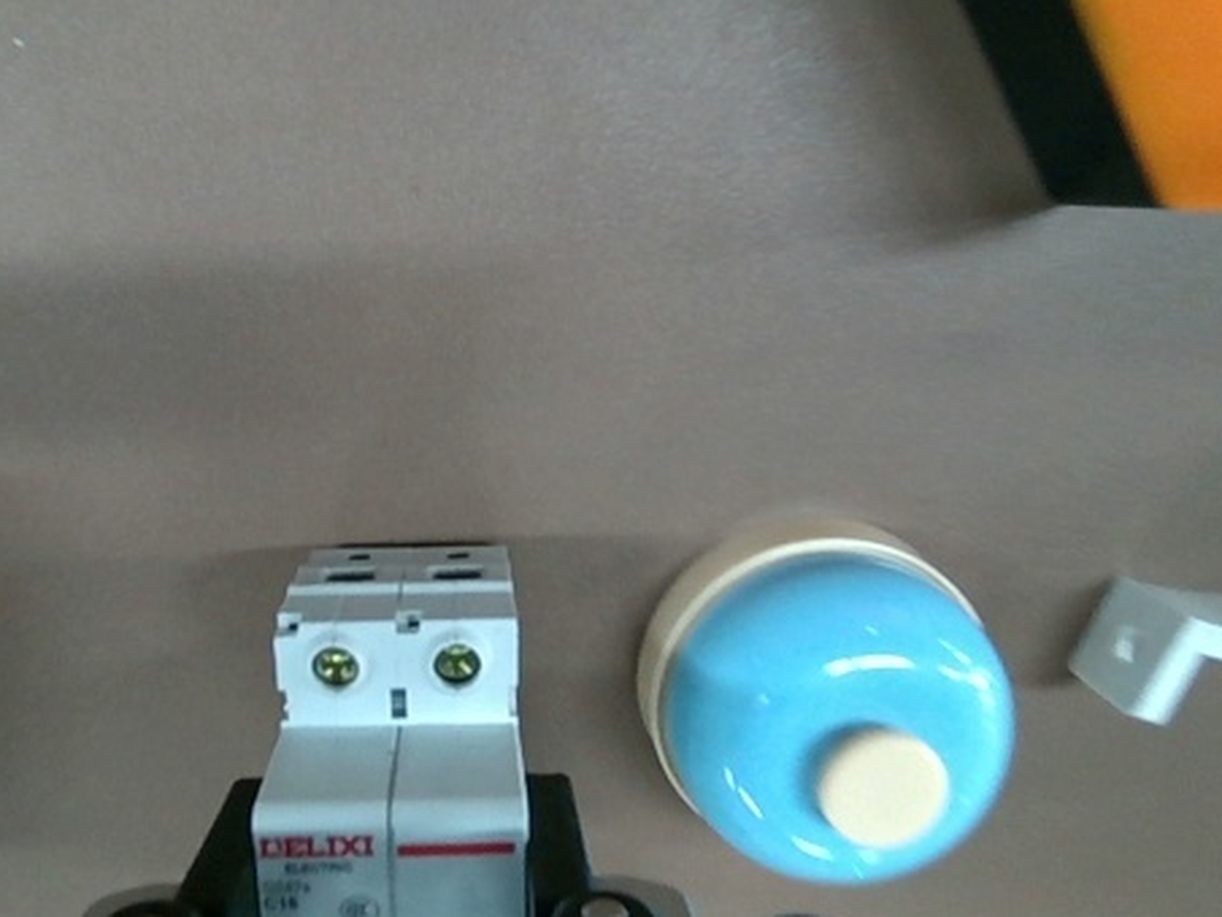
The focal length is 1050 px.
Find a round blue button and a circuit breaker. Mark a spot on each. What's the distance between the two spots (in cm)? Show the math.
Round blue button: pixel (825, 704), depth ≈ 16.7 cm
Circuit breaker: pixel (398, 772), depth ≈ 14.3 cm
Gap in the image plane ≈ 6.7 cm
Depth gap = 16.7 − 14.3 = 2.4 cm
Straight-line distance = √(gap in the image plane² + depth gap²) = √(6.7² + 2.4²) = 7.1 cm
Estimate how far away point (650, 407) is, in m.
0.193
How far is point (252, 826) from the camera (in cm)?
13.7
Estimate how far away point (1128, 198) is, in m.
0.153
